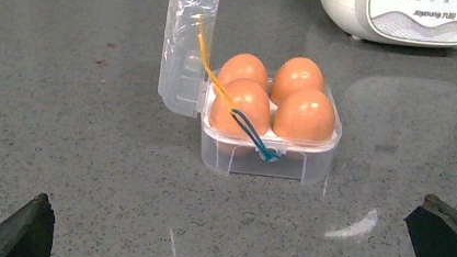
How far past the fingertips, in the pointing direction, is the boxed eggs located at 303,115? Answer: Ignoring sideways offset, the boxed eggs located at 303,115 is ahead of the fingertips along the approach axis by 7.0 inches.
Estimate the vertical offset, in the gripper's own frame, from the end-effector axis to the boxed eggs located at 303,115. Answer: The up/down move of the end effector in its own frame that lines it up with the boxed eggs located at 303,115 is 3.0 inches down.
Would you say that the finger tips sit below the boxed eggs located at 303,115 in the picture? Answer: Yes.
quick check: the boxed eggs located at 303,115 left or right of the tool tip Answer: To line up with the boxed eggs located at 303,115, the gripper must shift right.
